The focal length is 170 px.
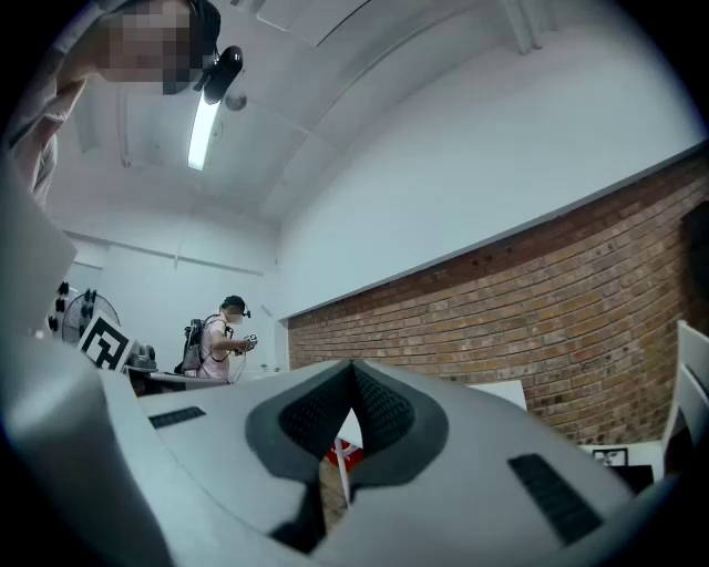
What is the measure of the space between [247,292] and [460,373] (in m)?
2.509

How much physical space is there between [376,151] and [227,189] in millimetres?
2232

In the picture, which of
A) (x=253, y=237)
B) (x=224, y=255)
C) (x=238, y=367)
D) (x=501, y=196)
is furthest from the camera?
(x=253, y=237)

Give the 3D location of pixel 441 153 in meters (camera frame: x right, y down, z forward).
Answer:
(0.526, -0.785, 0.822)

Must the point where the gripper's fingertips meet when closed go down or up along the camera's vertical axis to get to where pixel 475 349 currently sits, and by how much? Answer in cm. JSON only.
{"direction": "down", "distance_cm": 29.5}

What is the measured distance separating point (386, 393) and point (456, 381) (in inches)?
37.78

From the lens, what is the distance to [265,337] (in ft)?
6.726

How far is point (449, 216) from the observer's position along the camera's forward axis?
0.776 m

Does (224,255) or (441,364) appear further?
(224,255)

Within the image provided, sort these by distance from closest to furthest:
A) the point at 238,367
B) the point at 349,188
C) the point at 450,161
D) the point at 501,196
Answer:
the point at 501,196
the point at 450,161
the point at 349,188
the point at 238,367

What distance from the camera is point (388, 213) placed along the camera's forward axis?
1.075 meters

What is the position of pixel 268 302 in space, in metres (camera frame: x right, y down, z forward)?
(-1.264, 0.329, 2.245)

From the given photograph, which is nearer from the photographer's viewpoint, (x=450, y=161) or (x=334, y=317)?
(x=450, y=161)

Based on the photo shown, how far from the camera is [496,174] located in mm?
597

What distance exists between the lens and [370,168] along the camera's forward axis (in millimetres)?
1287

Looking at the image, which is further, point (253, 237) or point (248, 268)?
point (253, 237)

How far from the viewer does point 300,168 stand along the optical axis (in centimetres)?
190.0

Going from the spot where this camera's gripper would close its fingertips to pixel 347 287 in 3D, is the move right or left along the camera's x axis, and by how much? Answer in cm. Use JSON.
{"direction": "left", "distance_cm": 6.0}

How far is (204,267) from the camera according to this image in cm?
182.0

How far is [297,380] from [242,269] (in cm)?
264.9

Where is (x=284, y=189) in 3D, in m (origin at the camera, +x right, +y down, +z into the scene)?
(-1.057, -1.325, 2.172)

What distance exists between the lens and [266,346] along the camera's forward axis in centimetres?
201.3

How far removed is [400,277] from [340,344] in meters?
0.790

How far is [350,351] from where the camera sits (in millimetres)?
1309

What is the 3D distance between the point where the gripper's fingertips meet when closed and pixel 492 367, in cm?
91.7

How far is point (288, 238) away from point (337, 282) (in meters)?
1.462

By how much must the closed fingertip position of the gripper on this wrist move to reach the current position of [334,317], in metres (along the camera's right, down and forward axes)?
(-0.200, 0.294, 1.423)
